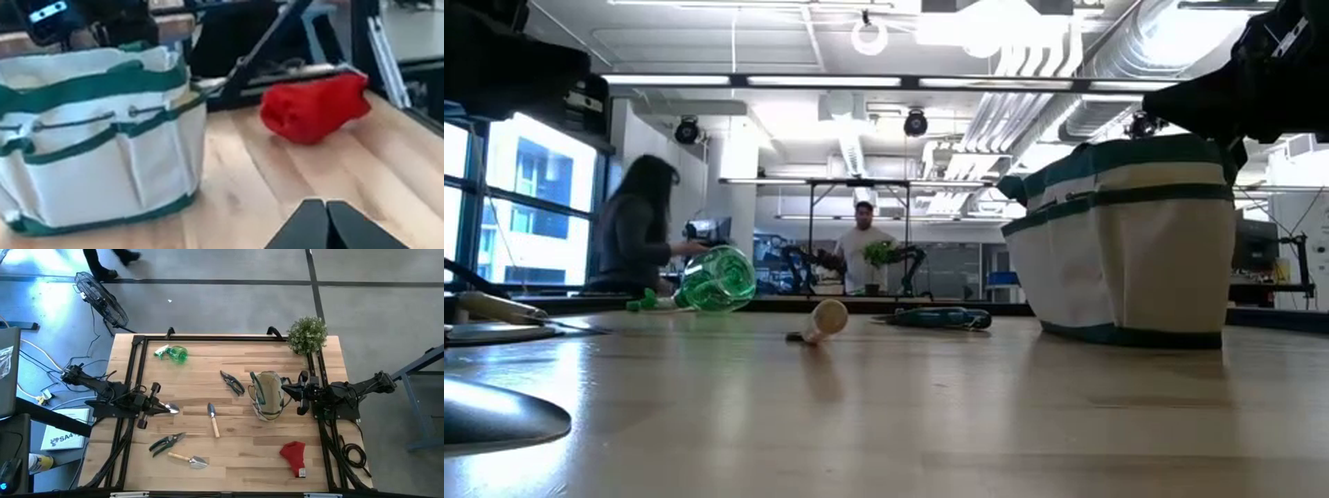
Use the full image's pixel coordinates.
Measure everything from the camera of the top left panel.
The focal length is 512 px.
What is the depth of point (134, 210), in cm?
47.9
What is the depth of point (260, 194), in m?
0.517
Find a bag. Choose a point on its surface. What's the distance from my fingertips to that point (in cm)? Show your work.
Where the fingertips would meet: at (326, 231), depth ≈ 11.0 cm
Bag: at (79, 147), depth ≈ 42.6 cm
Ahead = object depth − fingertip depth = 42.6 − 11.0 = 31.6 cm
Right of the fingertips ≈ -17.7 cm
Down from the fingertips ≈ -1.5 cm
Straight-line distance = √(ahead² + right² + down²) = √(31.6² + (-17.7)² + (-1.5)²) = 36.3 cm
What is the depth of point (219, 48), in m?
2.195
